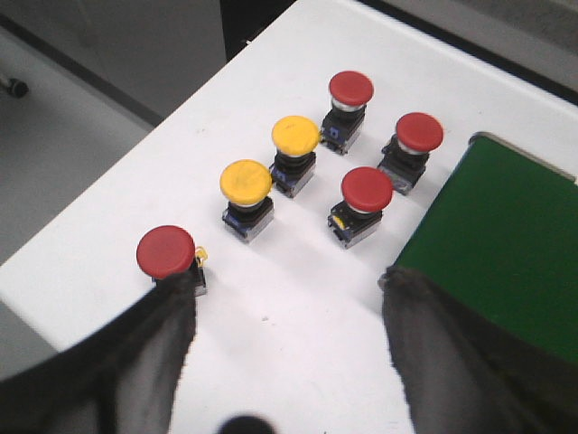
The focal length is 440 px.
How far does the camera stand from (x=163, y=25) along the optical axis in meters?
0.86

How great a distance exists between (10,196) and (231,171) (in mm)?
1133

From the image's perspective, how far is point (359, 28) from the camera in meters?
0.52

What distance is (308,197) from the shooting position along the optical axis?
0.41 metres

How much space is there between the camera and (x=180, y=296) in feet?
0.34

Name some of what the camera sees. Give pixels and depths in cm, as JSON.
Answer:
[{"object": "white table", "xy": [271, 317], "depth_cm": 35.1}, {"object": "green belt", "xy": [506, 245], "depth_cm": 31.7}]

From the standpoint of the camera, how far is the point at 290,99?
461mm

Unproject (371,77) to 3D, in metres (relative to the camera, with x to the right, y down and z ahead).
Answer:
(0.088, -0.130, 0.479)

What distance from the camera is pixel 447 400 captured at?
0.281ft

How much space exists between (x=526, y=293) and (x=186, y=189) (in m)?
0.28

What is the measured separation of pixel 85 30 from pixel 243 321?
103.5cm

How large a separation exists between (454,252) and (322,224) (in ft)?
0.39

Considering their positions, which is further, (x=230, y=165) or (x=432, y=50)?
(x=432, y=50)

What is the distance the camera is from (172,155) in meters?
0.42

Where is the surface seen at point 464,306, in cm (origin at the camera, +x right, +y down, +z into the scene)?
(3.5, 2.2, 9.0)

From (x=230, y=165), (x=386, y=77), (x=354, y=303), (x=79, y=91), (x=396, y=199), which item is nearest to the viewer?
(x=230, y=165)

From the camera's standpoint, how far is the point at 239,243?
1.248 feet

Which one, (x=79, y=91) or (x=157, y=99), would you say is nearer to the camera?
(x=157, y=99)
